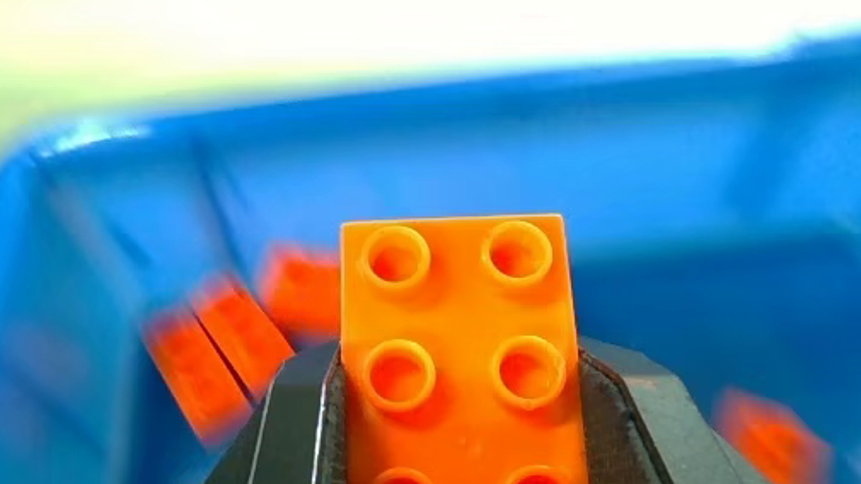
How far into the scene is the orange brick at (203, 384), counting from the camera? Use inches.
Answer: 6.5 inches
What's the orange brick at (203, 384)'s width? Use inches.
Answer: 0.6 inches
